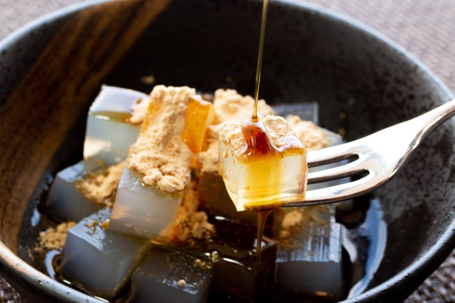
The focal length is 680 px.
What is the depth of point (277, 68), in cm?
28.0
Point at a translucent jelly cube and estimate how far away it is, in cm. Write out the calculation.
Position in the image: (262, 163)
Endpoints: (234, 122), (288, 201)
Span in pixels = sqrt((288 - 234)**2 + (201 - 122)**2) = 96 px
Physical span ~ 2.6 cm
Distance from the camera = focal length * physical span / span in pixels = 680 * 2.6 / 96 = 18.4 cm
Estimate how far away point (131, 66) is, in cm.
27.5
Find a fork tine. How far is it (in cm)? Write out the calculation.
Position in the image: (338, 191)
Endpoints: (283, 206), (377, 181)
Span in pixels = sqrt((377 - 283)**2 + (206 - 181)**2) = 97 px
Physical span ~ 2.9 cm
Distance from the camera = focal length * physical span / span in pixels = 680 * 2.9 / 97 = 20.3 cm
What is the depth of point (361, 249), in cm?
22.5
